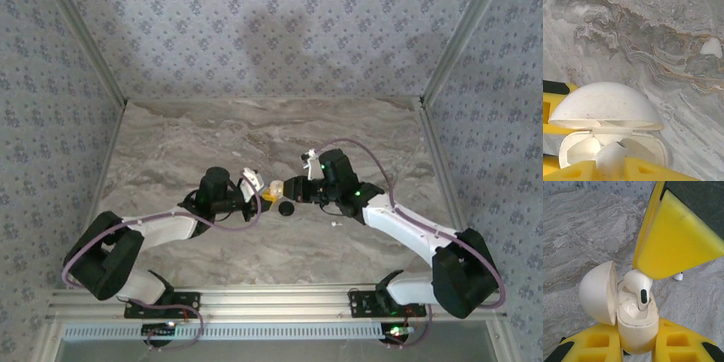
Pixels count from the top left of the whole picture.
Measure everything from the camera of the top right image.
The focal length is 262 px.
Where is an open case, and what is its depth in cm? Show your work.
Location: (605, 105)
Edges: (590, 84), (619, 166)
Apparent span = sqrt((619 - 590)^2 + (166 - 84)^2) = 87 px
True span ≈ 3.2 cm
Depth = focal length * true span / apparent span = 262 * 3.2 / 87 = 9.6 cm
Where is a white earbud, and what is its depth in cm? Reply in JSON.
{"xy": [614, 161], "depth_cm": 9.0}
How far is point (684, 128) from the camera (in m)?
0.25
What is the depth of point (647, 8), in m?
0.31
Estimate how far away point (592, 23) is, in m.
0.38
